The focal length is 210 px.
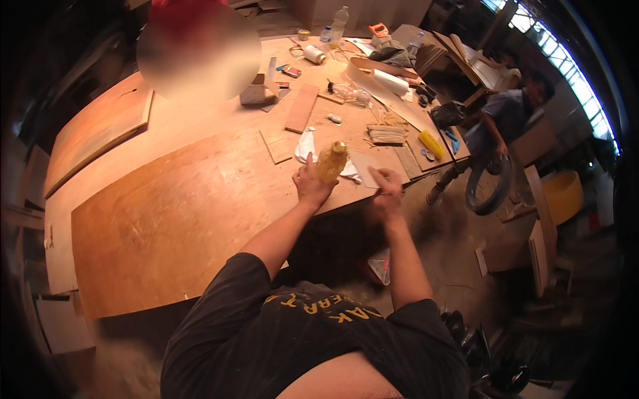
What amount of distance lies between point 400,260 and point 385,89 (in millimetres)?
946

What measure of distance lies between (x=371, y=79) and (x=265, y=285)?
1.100 metres

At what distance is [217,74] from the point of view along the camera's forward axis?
0.869 meters

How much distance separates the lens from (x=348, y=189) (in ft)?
2.607

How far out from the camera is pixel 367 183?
18.23 inches

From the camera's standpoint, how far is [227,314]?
21.5cm

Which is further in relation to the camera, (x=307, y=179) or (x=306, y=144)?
(x=306, y=144)

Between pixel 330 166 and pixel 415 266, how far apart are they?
12.85 inches

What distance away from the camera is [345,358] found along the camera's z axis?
0.179 meters

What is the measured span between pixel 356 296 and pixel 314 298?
1.178 meters

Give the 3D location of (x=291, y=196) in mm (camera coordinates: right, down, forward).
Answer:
(-95, -20, 764)

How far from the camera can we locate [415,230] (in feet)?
5.587

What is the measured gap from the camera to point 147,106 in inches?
28.11

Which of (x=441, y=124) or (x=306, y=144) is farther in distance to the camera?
(x=441, y=124)

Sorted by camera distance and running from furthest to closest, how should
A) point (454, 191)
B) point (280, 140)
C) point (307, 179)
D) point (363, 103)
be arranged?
point (454, 191)
point (363, 103)
point (280, 140)
point (307, 179)

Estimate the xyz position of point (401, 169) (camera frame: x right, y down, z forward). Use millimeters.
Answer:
(387, -146, 876)

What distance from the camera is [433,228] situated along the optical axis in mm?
1757

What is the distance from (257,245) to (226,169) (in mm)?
467

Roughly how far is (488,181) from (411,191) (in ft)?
4.615

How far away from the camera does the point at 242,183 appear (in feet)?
2.387

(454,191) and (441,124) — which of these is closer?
(441,124)

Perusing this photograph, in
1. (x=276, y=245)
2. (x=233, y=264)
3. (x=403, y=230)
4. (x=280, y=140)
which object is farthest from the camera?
(x=280, y=140)

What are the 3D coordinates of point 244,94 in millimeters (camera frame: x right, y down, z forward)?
(-322, -476, 783)
